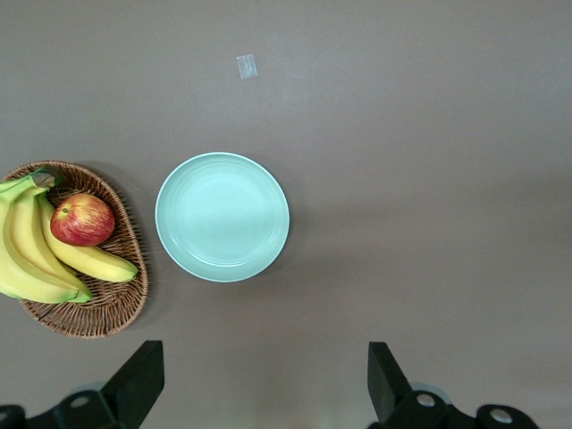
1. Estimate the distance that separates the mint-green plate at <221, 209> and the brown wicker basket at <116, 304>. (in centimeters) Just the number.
23.1
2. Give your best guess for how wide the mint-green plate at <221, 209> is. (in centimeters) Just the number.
19.7
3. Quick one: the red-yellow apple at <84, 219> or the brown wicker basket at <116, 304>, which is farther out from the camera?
brown wicker basket
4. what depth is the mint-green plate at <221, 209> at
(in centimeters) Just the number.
53.1
